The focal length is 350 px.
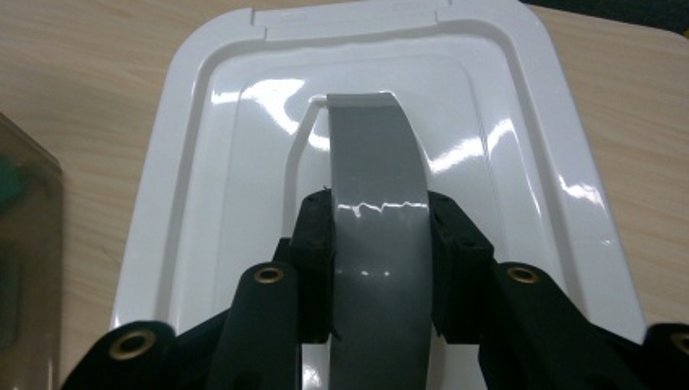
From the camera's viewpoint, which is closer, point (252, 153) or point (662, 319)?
point (252, 153)

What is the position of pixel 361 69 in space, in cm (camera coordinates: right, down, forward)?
(0.9, -6.1, 17.0)

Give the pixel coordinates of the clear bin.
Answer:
(25, 244)

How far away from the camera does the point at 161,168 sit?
5.91 inches

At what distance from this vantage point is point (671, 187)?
0.727 ft

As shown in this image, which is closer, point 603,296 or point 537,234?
point 603,296

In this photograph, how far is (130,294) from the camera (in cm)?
11.9

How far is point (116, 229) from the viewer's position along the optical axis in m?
0.223

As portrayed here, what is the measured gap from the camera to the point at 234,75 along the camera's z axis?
17.4 cm

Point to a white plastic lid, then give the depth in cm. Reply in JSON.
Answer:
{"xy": [244, 147], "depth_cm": 16.0}

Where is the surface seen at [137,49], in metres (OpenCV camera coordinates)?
(-0.172, -0.121, 0.293)

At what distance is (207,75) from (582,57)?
273 mm

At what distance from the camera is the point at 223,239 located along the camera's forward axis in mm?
134

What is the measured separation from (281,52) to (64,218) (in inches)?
7.13

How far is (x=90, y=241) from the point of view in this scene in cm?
22.0

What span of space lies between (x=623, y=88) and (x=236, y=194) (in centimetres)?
28.3

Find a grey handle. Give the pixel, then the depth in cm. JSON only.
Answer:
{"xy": [374, 212], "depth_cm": 8.5}

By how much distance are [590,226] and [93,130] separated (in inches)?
12.01

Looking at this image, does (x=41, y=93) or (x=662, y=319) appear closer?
(x=662, y=319)

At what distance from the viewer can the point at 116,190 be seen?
23.5 centimetres
